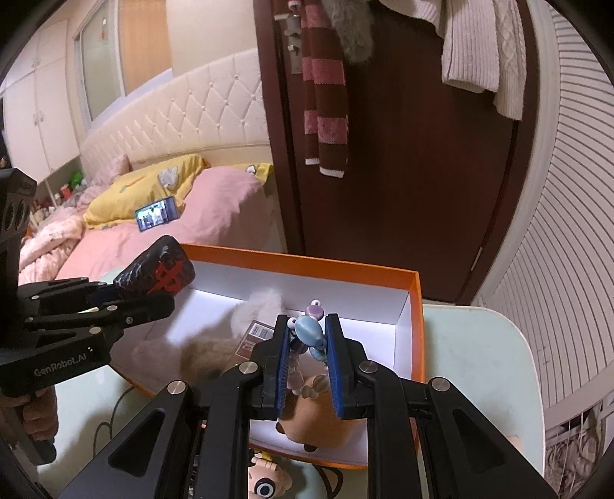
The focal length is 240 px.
Which of the two, the table at (x=479, y=364) or the orange box at (x=416, y=326), is further from the camera? Answer in JSON. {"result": "table"}
Looking at this photo, what's the depth of the beaded trinket at (x=309, y=329)? Report lengths in mm. Answer in JSON. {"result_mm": 104}
At what distance from the camera does the spot at pixel (x=323, y=423) appear? Report lengths in mm. Answer in JSON. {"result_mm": 113}
Between the dark case at (x=157, y=272) and the spot at pixel (x=163, y=392), which is at greater depth? Answer in JSON. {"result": "dark case at (x=157, y=272)"}
